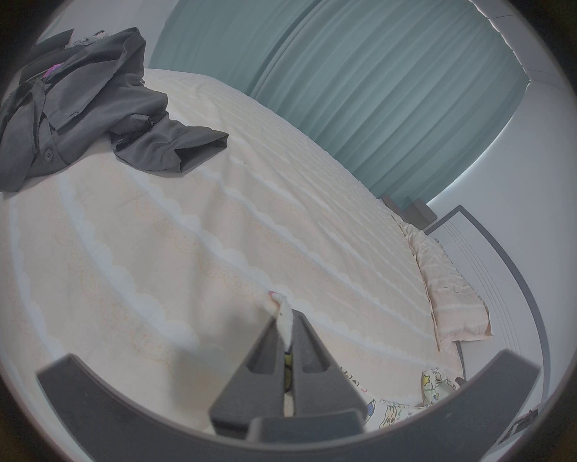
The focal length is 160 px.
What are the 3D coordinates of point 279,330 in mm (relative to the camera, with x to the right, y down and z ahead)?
(-5, 50, 70)

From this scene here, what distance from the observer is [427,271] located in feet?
1.650

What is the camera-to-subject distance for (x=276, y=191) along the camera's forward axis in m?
0.253

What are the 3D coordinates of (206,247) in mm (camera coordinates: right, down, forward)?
(-73, 14, 131)

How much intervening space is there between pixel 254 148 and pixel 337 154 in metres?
1.051

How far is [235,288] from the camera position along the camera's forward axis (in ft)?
0.410

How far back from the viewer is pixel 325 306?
0.168 m

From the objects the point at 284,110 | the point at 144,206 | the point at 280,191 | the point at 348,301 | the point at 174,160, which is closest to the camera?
the point at 144,206

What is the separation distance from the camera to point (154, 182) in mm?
133

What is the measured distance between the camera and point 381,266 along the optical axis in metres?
0.327

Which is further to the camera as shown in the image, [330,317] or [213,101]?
[213,101]

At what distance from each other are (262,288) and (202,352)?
7.3cm

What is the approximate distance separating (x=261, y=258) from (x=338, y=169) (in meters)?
0.727

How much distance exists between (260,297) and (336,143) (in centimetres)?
128.3

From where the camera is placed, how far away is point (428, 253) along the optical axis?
579mm

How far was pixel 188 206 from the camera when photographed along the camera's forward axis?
14.3 cm

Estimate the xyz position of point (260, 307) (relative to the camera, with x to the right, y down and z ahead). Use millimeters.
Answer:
(-24, 66, 127)

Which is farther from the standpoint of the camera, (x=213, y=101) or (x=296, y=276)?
(x=213, y=101)

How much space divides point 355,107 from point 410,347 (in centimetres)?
134.0

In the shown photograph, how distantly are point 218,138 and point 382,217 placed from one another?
0.716 metres

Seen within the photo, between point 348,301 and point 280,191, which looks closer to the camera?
point 348,301

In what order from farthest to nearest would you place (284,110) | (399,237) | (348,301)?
(284,110)
(399,237)
(348,301)

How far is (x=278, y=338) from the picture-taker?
0.216 feet
